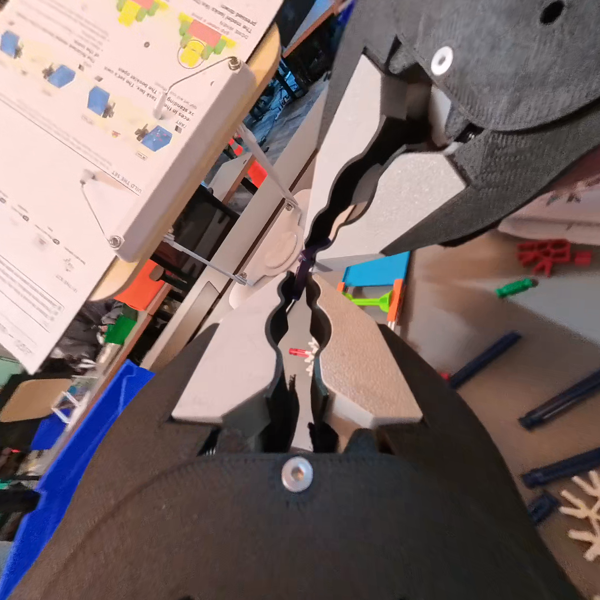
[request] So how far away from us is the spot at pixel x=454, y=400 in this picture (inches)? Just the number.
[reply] 2.6
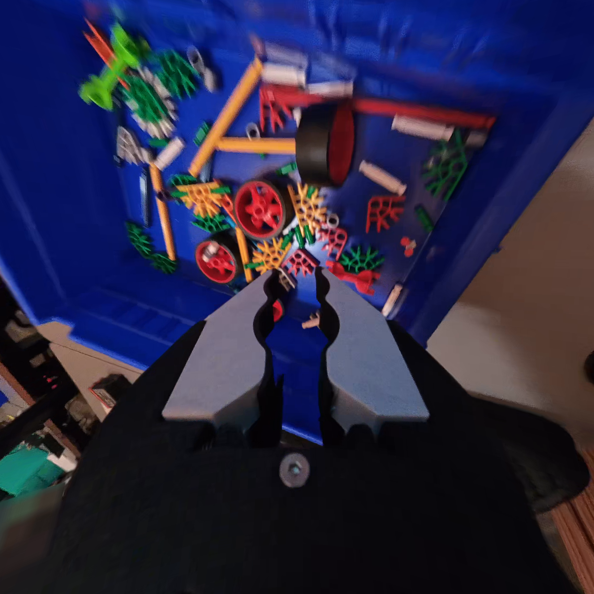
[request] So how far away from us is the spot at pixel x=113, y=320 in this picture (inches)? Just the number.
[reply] 8.4
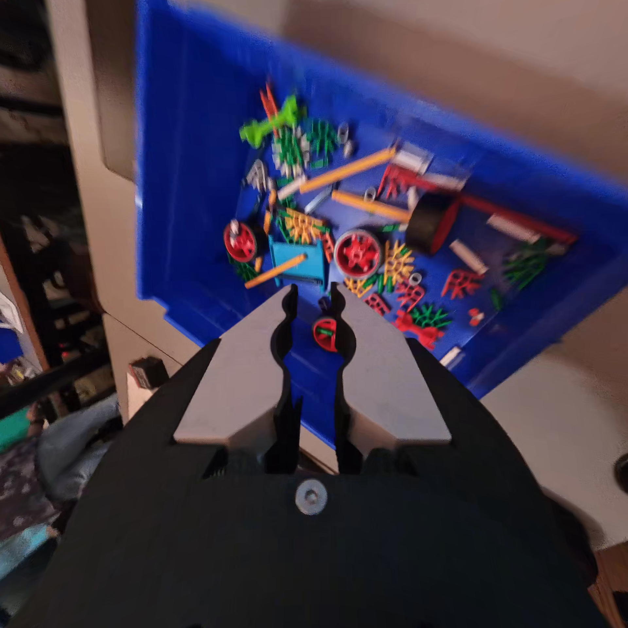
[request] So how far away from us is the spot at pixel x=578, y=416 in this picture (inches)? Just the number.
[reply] 8.5
